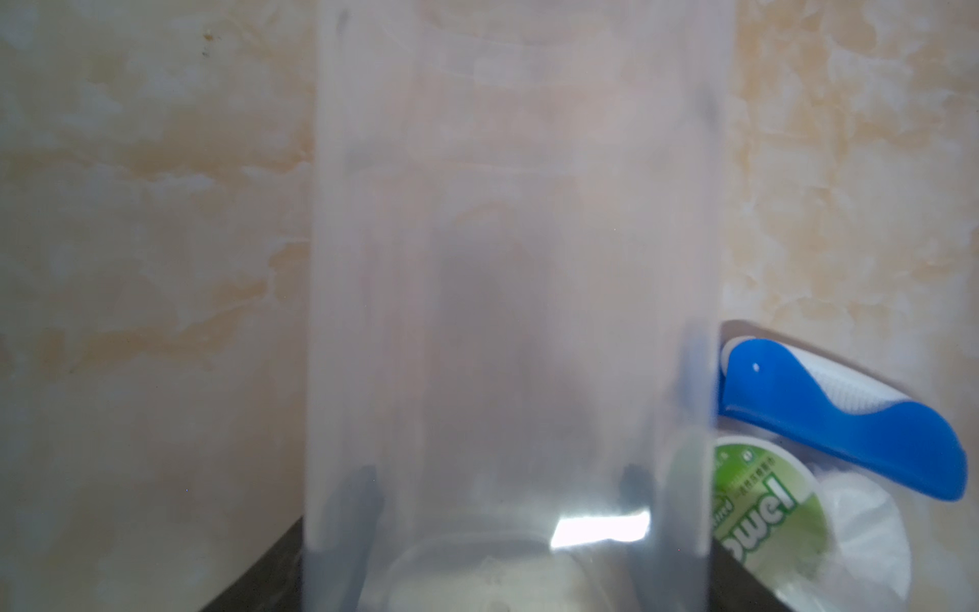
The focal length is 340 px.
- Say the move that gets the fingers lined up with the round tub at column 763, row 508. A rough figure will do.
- 75 mm right, 6 mm down.
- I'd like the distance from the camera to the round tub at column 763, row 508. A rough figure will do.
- 96 mm.
